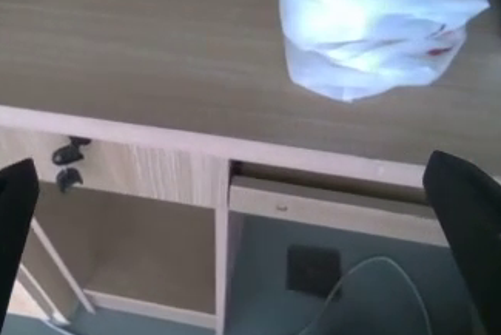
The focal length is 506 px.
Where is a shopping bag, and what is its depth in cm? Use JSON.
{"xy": [366, 0], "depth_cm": 35.7}
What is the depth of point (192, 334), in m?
1.017
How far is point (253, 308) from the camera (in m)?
1.037
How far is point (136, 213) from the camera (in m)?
1.029
